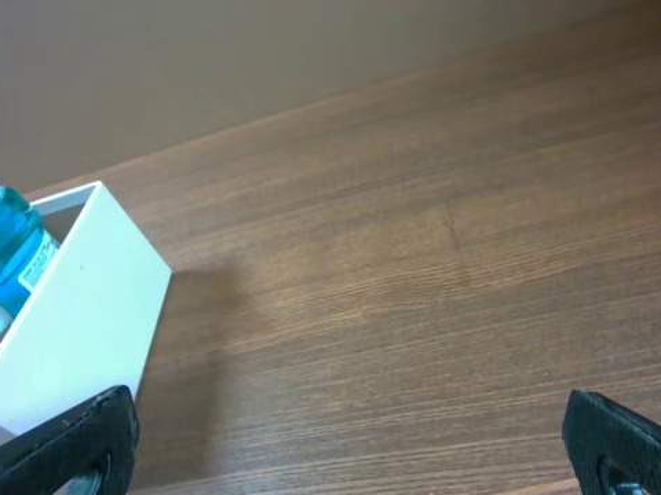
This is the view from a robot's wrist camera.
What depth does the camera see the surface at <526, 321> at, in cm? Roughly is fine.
26
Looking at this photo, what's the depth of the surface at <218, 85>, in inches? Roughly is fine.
23
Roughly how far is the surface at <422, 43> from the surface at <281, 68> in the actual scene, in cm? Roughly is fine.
18
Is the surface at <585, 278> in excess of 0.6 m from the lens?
Nope.
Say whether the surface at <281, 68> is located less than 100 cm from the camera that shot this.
Yep.
